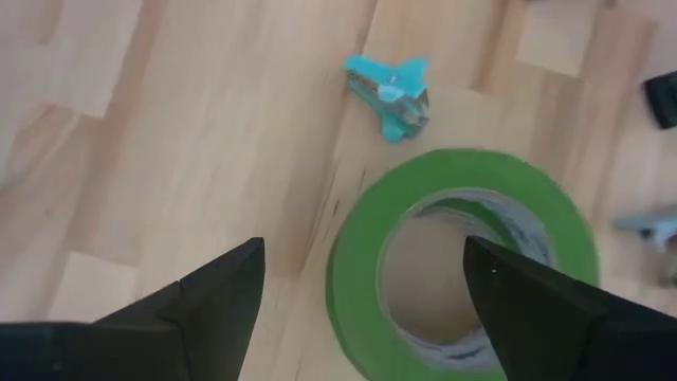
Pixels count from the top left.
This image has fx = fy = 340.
- What is the Euclidean distance from the gripper fingertips to the green tape roll? Round it. Reply in plain English.
- Distance from the fingertips to the green tape roll: 8 cm.
